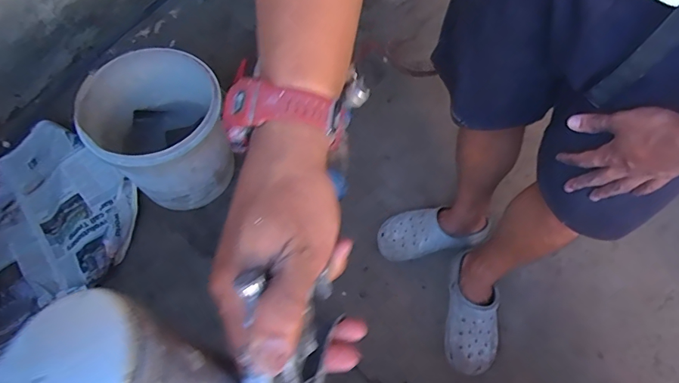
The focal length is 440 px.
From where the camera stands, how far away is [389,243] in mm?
1068

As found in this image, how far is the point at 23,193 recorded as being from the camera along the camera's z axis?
3.524 ft

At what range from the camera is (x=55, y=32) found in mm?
1125

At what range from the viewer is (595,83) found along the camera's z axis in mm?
493

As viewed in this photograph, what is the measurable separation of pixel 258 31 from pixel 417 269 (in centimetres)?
91.4

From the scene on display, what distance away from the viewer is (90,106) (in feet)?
3.03

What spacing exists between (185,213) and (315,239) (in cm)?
98.4

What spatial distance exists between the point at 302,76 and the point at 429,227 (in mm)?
857

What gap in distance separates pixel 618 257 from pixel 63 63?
151.4cm

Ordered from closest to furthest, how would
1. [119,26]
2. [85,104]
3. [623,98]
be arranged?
[623,98], [85,104], [119,26]

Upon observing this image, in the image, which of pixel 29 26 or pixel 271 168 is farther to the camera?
pixel 29 26

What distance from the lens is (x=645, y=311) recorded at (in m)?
1.05

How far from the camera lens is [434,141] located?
4.302ft

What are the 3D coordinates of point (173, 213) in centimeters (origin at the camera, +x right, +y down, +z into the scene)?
(-42.5, 5.5, 113.3)

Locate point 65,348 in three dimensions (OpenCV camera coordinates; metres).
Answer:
(-0.587, 0.336, 0.948)

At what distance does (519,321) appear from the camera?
1.02 m

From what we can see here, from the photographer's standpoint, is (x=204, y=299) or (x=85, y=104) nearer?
(x=85, y=104)

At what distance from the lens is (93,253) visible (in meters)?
1.05

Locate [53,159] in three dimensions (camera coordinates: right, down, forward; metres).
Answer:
(-0.704, -0.079, 1.090)

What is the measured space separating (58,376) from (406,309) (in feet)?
2.57

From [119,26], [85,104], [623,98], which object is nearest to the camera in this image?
[623,98]

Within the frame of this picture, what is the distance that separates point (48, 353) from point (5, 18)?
0.75 m

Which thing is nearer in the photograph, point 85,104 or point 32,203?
point 85,104
